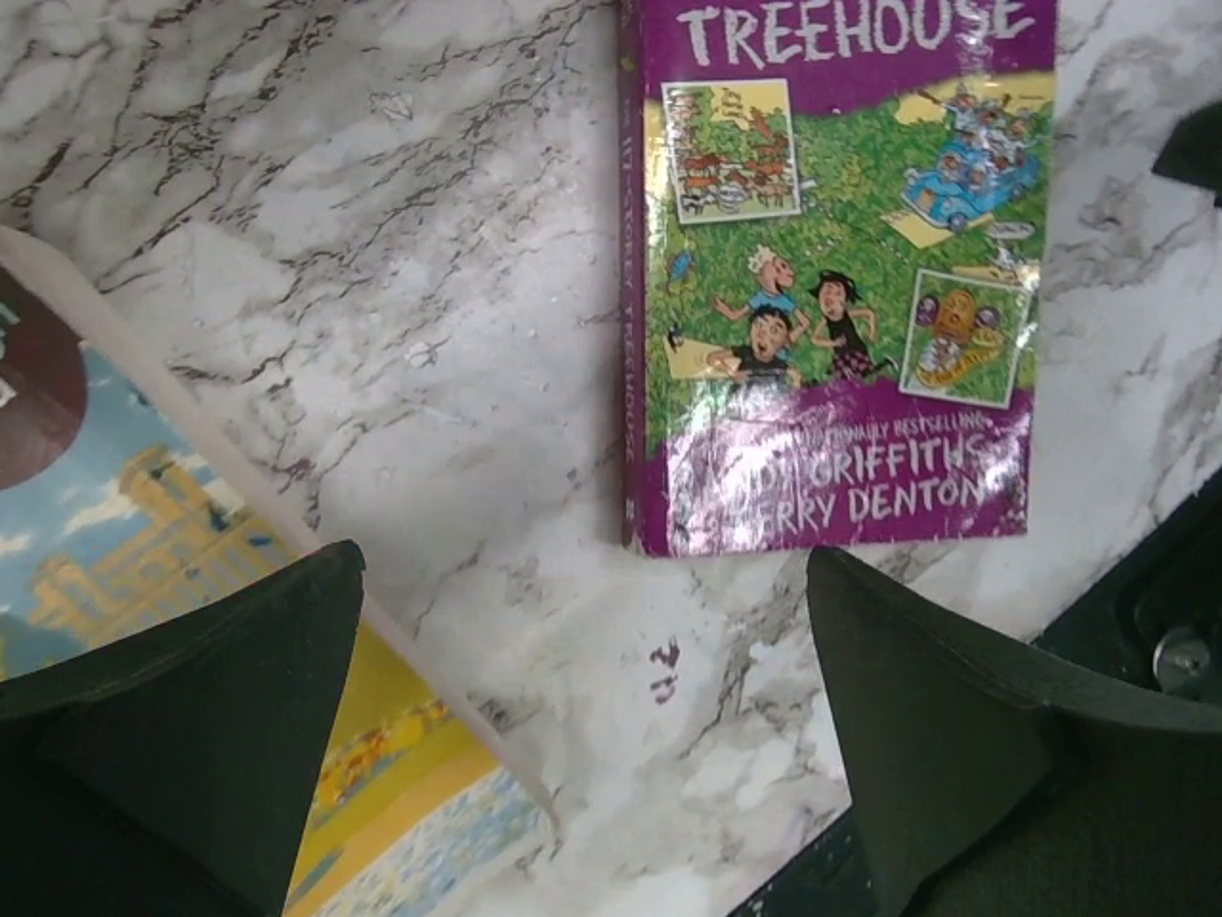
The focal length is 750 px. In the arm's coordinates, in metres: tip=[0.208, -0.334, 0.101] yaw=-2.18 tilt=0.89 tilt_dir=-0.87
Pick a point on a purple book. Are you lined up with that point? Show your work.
Purple book: at (833, 161)
Spot straight below the gripper: (512, 523)
Offset right in the picture ≈ 0.089 m
Offset up in the picture ≈ 0.107 m
Picture right, in the arm's axes = (cos(yaw), sin(yaw)) = (cos(-2.18), sin(-2.18)) = (-0.572, -0.820)
Picture up, in the arm's axes = (-sin(yaw), cos(yaw)) = (0.820, -0.572)
Move = offset right * picture right + offset up * picture up = 0.089 * (-0.572, -0.820) + 0.107 * (0.820, -0.572) = (0.037, -0.134) m
Target = tip + move = (0.208, -0.334) + (0.037, -0.134) = (0.245, -0.468) m
Distance to move = sqrt(0.037^2 + (-0.134)^2) = 0.139 m
Lined up (within 0.02 m)? 0.139 >= 0.02, so no
